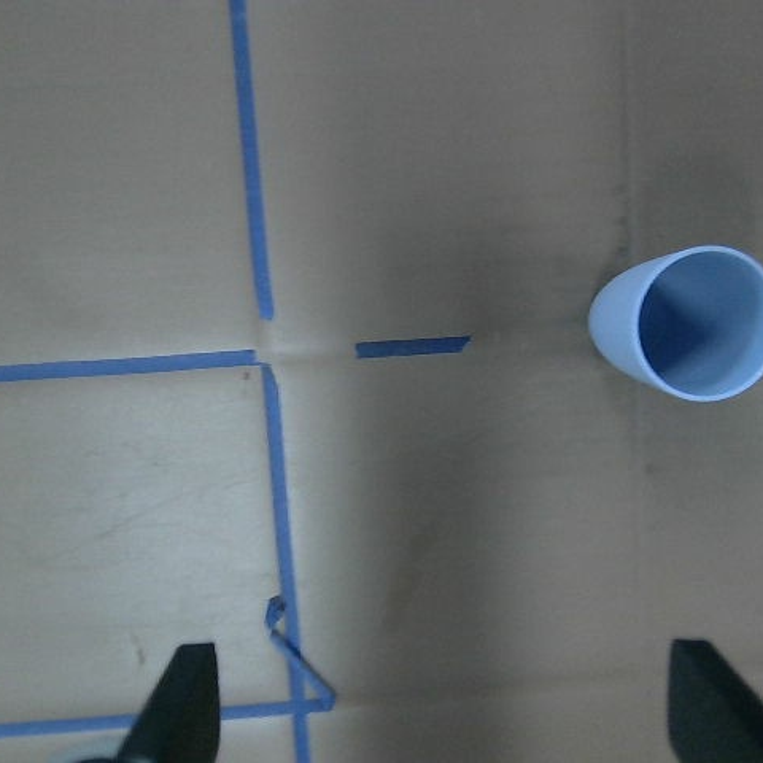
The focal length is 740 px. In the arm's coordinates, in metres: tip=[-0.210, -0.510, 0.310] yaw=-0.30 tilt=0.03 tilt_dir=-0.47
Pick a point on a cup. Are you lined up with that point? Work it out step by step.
Cup: pixel (692, 318)
Spot straight below the gripper: (393, 419)
Offset right in the picture: about 0.182 m
Offset up in the picture: about 0.064 m
Picture right, in the arm's axes = (cos(yaw), sin(yaw)) = (cos(-0.30), sin(-0.30)) = (0.955, -0.296)
Picture up, in the arm's axes = (-sin(yaw), cos(yaw)) = (0.296, 0.955)
Move = offset right * picture right + offset up * picture up = 0.182 * (0.955, -0.296) + 0.064 * (0.296, 0.955) = (0.193, 0.007) m
Goal = tip + move = (-0.210, -0.510) + (0.193, 0.007) = (-0.017, -0.503) m
Distance to move = sqrt(0.193^2 + 0.007^2) = 0.193 m
Lined up (within 0.02 m)? 0.193 >= 0.02, so no
